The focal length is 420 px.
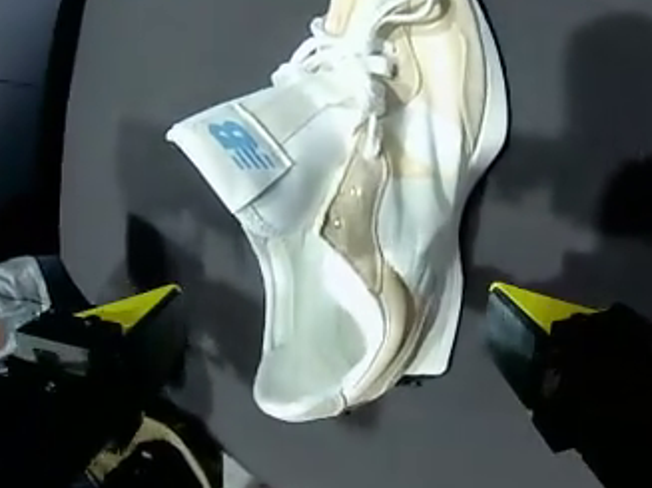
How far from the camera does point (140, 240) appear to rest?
0.54 m

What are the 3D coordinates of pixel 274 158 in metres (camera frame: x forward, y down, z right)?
(0.159, -0.033, -0.020)

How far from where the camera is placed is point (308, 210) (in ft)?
0.56

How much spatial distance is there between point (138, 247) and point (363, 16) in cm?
47.1

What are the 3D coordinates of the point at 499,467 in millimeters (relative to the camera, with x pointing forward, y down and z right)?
(256, 168, 118)

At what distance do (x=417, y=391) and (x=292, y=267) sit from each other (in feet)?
0.48

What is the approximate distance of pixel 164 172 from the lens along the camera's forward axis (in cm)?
48.0

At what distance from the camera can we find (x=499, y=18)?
8.40 inches

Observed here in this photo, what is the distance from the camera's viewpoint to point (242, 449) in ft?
1.48

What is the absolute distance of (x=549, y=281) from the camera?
22.4cm

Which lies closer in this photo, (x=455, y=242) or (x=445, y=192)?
(x=445, y=192)

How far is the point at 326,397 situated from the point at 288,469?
26.1 centimetres

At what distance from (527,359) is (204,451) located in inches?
74.20

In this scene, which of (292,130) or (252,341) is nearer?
(292,130)

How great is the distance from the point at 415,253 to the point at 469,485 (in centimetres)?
21.0

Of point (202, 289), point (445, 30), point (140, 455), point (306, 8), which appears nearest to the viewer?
point (445, 30)

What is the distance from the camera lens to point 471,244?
25.2 centimetres

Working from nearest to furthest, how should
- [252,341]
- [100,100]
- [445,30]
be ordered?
[445,30]
[252,341]
[100,100]

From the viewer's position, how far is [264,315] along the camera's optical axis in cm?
38.9

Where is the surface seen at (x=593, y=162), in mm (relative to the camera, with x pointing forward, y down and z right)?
(196, -37, 147)

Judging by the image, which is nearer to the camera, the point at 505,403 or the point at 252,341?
the point at 505,403

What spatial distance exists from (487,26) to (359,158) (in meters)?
0.12

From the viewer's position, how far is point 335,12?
21.4 centimetres
